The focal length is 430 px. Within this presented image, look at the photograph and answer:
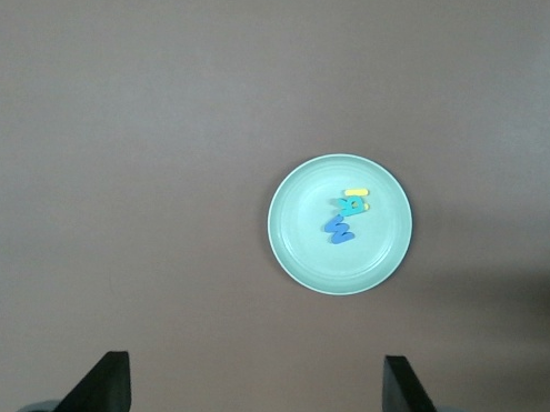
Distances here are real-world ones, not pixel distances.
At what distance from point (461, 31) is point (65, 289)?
701 millimetres

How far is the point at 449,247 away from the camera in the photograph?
1.999ft

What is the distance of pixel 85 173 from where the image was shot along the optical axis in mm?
662

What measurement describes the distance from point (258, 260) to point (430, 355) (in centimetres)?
29.3

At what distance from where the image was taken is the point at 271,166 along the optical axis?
0.627m

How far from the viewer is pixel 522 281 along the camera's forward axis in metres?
0.602

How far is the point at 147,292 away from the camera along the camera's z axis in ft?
2.203

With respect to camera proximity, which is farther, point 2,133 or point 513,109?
point 2,133

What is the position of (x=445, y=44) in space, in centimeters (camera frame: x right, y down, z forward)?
(23.1, -21.8, 58.0)

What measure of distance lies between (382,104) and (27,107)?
20.84 inches

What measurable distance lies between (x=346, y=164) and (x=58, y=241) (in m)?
0.460

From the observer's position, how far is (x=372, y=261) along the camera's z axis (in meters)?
0.614

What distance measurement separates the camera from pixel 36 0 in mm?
640

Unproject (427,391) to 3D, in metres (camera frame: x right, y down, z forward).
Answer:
(0.230, 0.280, 0.636)

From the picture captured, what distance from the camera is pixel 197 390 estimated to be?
680mm

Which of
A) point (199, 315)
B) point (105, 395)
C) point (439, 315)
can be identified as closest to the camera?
point (105, 395)

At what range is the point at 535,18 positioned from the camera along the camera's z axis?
0.564 m

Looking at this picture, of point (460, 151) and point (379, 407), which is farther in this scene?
point (379, 407)

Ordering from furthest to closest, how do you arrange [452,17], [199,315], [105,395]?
[199,315] > [452,17] > [105,395]

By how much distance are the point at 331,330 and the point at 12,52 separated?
0.635 meters

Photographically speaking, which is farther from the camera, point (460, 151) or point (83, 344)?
point (83, 344)

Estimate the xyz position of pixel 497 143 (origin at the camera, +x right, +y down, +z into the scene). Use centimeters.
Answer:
(30.7, -8.6, 58.6)

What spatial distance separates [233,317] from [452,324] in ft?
1.070
